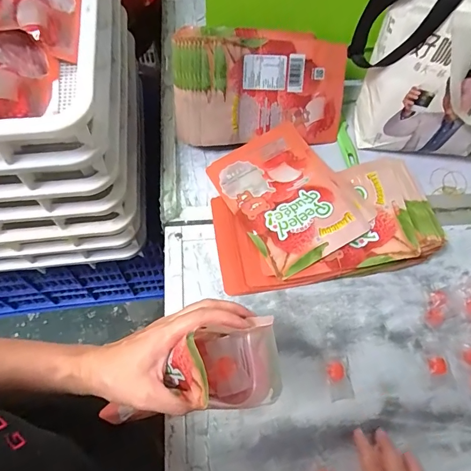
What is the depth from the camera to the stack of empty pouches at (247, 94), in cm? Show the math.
Edge pixels: (173, 86), (343, 86)
Actual size across the view ≈ 27.4 cm
Apparent size = 343 - 173 = 170 px
Focal length ≈ 390 px
Depth = focal length * actual size / apparent size = 390 * 27.4 / 170 = 62.9 cm
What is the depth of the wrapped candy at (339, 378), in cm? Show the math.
Edge pixels: (335, 355), (343, 399)
Actual size across the view ≈ 5.8 cm
Apparent size = sqrt((343 - 335)^2 + (399 - 355)^2) = 45 px
Depth = focal length * actual size / apparent size = 390 * 5.8 / 45 = 50.3 cm
